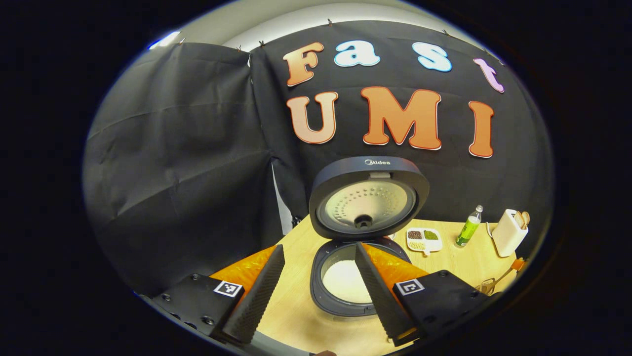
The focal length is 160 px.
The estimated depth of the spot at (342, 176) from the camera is 223 mm.
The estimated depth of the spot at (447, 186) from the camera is 532 mm.
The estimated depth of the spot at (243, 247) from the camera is 899 mm.
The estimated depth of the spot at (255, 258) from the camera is 111 mm.
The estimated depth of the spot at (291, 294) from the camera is 342 mm.
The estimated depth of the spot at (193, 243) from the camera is 554 mm.
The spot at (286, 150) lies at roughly 1046 mm from the camera.
